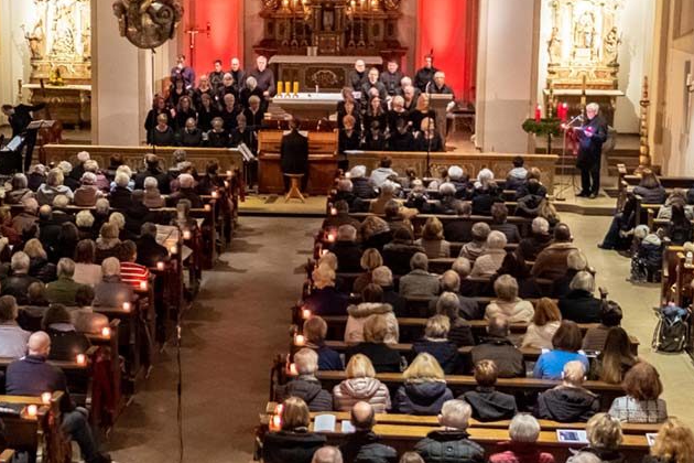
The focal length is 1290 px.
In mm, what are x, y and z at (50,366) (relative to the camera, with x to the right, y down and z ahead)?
(-2174, 990, 9383)

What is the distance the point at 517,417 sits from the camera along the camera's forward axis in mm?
8091

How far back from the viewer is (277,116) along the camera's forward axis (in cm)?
2139

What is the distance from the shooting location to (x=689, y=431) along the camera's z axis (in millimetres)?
7745

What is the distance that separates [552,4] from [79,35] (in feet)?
31.6

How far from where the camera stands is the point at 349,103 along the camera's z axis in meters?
21.2

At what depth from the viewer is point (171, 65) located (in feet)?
83.7

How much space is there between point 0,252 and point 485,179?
6.48 meters

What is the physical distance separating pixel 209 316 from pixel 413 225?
2.76 metres

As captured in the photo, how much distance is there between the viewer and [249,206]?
65.5 ft

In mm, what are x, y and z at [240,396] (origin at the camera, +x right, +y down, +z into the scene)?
(-968, 1498, 11769)

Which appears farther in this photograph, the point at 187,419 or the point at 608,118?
the point at 608,118

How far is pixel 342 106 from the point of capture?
70.6 ft

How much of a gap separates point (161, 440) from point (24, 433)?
209cm

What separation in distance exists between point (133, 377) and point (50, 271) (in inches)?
56.1

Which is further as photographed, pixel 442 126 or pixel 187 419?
pixel 442 126

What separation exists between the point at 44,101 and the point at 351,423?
65.3ft

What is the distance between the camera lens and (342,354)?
10505mm

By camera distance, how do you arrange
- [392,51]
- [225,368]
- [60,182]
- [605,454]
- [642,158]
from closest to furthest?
1. [605,454]
2. [225,368]
3. [60,182]
4. [642,158]
5. [392,51]

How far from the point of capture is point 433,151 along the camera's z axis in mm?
21103

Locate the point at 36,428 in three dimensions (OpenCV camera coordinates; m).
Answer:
(-2.11, 1.34, 8.71)

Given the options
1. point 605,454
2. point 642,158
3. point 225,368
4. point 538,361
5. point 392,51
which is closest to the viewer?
point 605,454

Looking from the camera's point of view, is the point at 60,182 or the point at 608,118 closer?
the point at 60,182
